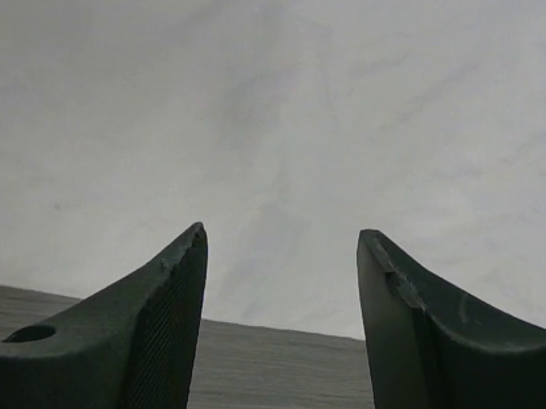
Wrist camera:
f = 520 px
I need to know which is nearer the camera, pixel (x=65, y=13) or pixel (x=450, y=61).
Answer:
Comparing how far pixel (x=65, y=13) and pixel (x=450, y=61) are from the camera, the nearer is pixel (x=65, y=13).
I want to know how far pixel (x=128, y=271) is from the camera. (in millimetres) No need to be exact.
Answer:
The depth at pixel (x=128, y=271) is 244 mm.
does pixel (x=146, y=128) exceed 100 mm in distance from the camera
Yes or no?
Answer:
yes
